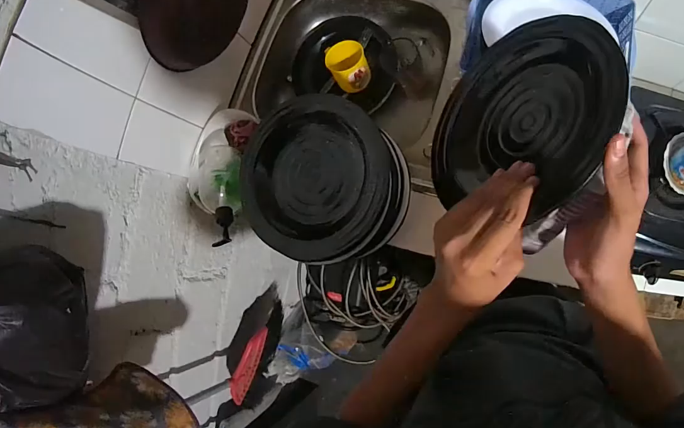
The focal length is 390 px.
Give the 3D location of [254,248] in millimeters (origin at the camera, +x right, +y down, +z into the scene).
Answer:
(-250, 103, 1093)

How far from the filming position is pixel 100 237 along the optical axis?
1.883 ft

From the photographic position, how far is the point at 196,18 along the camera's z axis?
21.24 inches

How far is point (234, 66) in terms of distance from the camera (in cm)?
75.8

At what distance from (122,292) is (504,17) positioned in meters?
0.823

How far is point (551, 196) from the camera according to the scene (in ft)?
1.009

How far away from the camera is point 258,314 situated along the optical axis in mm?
1126

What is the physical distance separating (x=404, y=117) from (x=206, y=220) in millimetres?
503

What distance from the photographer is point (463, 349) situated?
0.439 meters

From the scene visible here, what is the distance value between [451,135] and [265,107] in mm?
611

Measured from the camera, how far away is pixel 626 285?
25.2 centimetres

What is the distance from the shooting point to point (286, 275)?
1307 mm

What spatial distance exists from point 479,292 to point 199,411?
3.252 feet

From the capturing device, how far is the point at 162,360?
0.772 metres

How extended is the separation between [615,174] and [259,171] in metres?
0.483

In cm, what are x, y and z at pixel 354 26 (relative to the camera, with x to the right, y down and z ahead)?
(1.4, -40.3, 77.9)

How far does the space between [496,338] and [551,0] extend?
0.526 meters

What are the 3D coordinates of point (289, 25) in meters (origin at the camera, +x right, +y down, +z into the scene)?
(-0.137, -0.414, 0.803)
